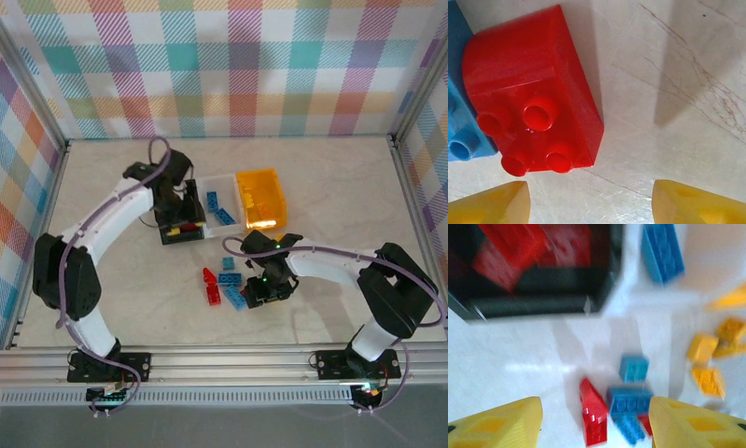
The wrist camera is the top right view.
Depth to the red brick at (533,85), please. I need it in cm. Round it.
Close to 7cm.

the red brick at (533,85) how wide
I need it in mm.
Just about 36mm.

